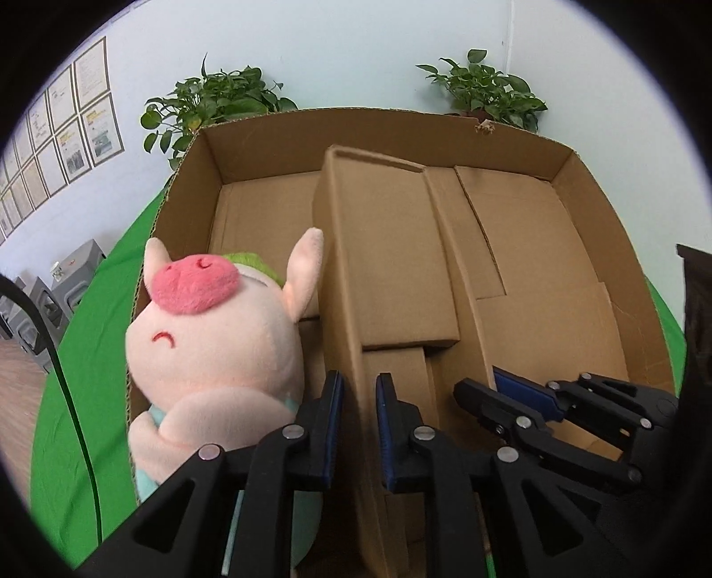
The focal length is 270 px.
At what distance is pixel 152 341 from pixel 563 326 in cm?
32.9

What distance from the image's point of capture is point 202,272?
0.107m

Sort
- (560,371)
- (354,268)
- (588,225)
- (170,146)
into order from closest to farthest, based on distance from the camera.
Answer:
(354,268)
(560,371)
(588,225)
(170,146)

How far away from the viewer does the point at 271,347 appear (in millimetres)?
111

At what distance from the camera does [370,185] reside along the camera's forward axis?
0.182 m

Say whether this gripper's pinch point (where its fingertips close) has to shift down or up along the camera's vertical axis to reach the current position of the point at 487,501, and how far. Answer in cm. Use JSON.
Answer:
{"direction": "down", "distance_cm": 2.1}

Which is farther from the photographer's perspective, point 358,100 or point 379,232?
point 358,100

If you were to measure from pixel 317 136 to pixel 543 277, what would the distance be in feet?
0.919

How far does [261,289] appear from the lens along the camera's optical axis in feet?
0.389

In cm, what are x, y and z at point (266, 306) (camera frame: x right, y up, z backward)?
(-4.1, 0.0, -11.7)

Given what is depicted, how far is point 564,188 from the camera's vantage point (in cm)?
27.9

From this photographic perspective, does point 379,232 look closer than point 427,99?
Yes

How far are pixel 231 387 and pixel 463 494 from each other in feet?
0.287

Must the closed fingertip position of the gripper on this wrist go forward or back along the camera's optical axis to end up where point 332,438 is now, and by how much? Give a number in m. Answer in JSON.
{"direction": "back", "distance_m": 0.051}

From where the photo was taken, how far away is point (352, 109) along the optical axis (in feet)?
0.725

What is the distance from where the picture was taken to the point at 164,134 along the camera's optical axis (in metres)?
0.564

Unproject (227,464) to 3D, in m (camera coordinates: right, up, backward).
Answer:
(-0.039, -0.047, -0.064)

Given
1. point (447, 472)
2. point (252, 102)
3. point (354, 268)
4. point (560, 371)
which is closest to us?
point (447, 472)

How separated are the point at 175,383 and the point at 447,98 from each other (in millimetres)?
1218

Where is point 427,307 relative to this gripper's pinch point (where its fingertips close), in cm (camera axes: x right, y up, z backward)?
(4.1, 3.4, -3.0)

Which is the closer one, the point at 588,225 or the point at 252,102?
the point at 588,225

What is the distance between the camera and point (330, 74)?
2.375ft

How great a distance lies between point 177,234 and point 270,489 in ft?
0.608

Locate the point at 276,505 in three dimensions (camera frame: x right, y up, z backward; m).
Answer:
(-0.019, -0.045, -0.048)

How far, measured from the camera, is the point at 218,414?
0.088 metres

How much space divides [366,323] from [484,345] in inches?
2.66

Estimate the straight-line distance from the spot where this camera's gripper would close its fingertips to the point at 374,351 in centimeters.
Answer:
2.2
